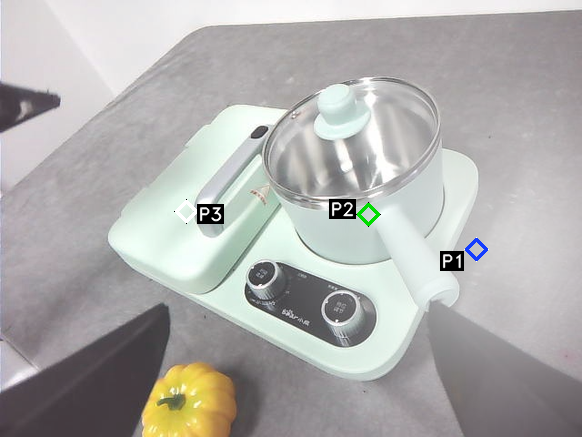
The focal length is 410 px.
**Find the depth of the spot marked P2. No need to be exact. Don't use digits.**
Thirty-two centimetres.

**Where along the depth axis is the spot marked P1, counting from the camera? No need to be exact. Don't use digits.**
Forty-one centimetres.

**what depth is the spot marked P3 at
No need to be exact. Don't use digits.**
Forty-five centimetres.

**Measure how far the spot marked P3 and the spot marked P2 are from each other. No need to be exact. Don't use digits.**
Twenty-two centimetres.

